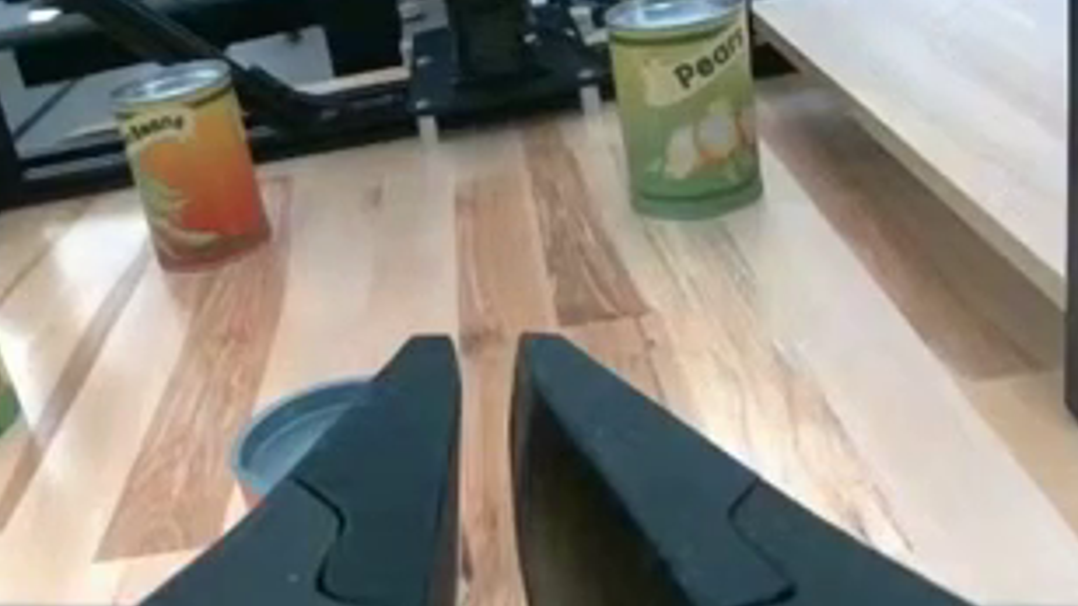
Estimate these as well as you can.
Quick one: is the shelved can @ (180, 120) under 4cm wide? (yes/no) No
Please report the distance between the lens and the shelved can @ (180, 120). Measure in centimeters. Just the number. 63.9
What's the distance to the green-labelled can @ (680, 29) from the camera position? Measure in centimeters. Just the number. 55.8
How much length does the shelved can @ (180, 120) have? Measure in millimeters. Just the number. 117
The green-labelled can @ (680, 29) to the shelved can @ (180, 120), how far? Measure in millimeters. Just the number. 278
